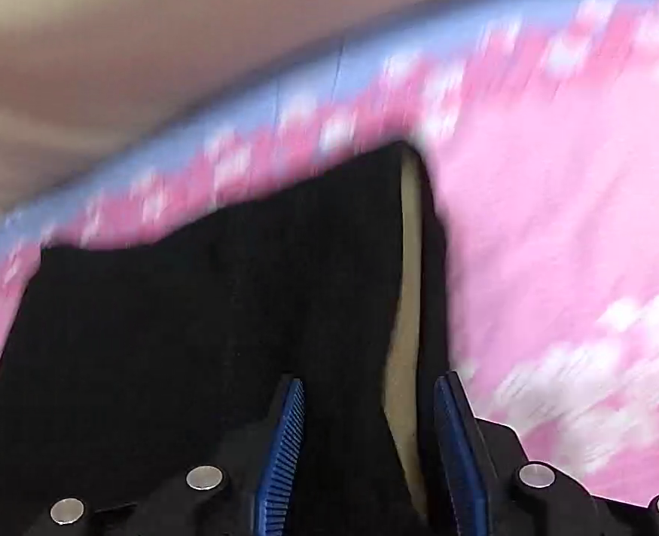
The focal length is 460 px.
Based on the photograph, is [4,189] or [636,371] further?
[4,189]

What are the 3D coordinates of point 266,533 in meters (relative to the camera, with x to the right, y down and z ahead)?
(-0.012, 0.045, 0.070)

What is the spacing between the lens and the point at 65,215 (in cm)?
55.4

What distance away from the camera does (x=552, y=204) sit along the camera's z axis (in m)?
0.223

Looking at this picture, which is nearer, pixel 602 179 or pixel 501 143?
pixel 602 179

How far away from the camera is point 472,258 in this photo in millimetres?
224

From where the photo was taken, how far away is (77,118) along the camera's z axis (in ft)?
1.628

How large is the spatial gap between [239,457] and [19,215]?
0.798 meters

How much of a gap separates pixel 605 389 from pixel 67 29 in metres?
0.496

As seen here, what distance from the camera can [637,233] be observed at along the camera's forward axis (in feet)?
0.617

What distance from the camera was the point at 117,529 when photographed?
0.069 meters

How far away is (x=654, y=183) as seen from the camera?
20.1 cm

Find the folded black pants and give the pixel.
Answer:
(216, 340)

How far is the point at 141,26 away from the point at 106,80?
93 millimetres

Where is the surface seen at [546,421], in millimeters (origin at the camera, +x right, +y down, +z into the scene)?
(81, 58, 155)

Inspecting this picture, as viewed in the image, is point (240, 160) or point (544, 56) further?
point (240, 160)

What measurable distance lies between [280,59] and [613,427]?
441 mm

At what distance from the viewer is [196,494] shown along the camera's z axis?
0.240 feet
